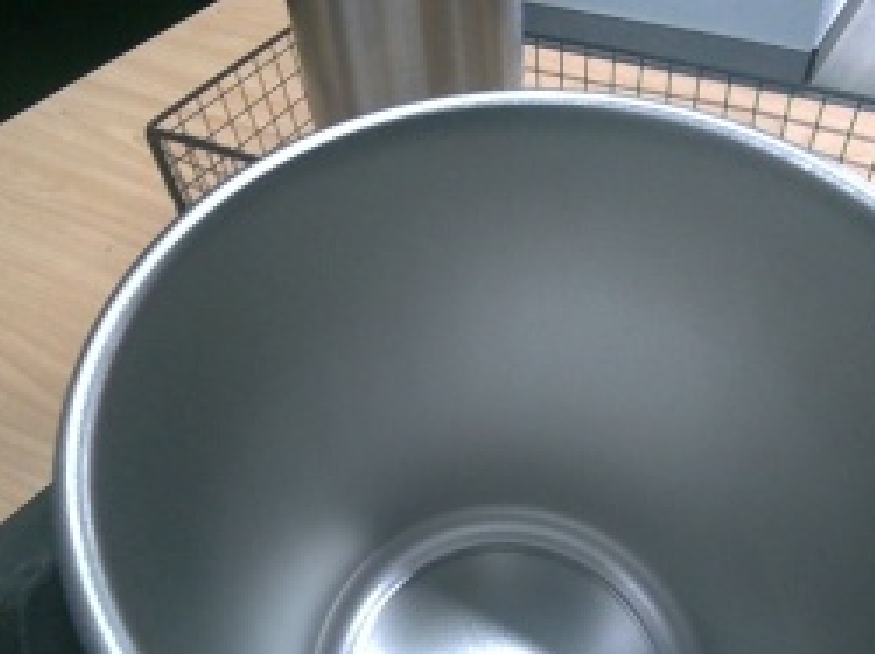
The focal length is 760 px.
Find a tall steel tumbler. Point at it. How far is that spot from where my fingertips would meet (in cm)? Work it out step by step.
Where the fingertips would meet: at (524, 463), depth ≈ 11.2 cm
Tall steel tumbler: at (390, 50), depth ≈ 26.2 cm
Forward = object depth − fingertip depth = 26.2 − 11.2 = 15.0 cm
Right of the fingertips ≈ -3.4 cm
Down from the fingertips ≈ -13.4 cm
Straight-line distance = √(forward² + right² + down²) = √(15.0² + (-3.4)² + (-13.4)²) = 20.4 cm
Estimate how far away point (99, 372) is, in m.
0.068
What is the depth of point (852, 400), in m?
0.088
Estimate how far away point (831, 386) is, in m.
0.089
